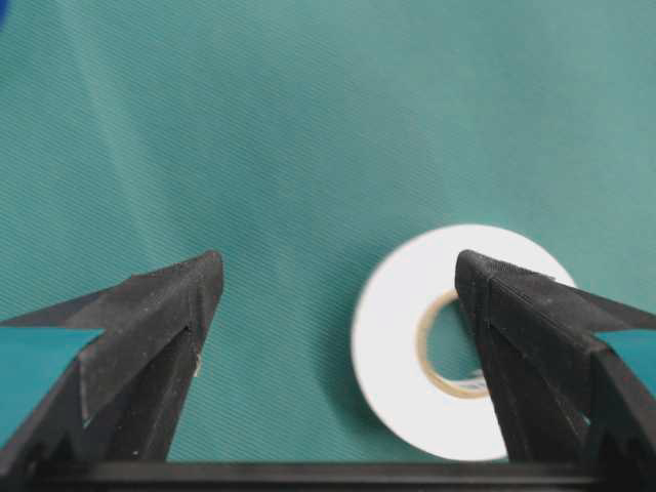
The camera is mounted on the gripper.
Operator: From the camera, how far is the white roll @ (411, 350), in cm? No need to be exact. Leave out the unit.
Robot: 21
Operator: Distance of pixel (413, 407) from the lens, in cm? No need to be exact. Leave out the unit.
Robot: 21
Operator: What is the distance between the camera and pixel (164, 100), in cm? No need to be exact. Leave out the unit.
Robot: 23
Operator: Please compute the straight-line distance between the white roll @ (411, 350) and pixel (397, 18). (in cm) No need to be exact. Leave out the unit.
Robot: 12
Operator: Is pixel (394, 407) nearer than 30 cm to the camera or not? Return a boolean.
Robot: true
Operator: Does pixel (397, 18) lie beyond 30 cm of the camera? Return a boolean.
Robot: false
